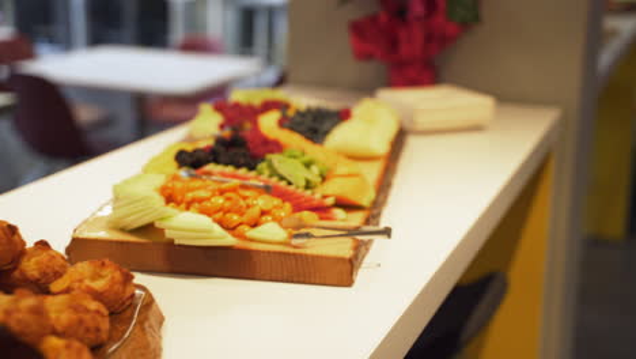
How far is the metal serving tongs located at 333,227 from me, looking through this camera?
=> 168 cm
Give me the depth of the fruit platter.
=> 175 cm
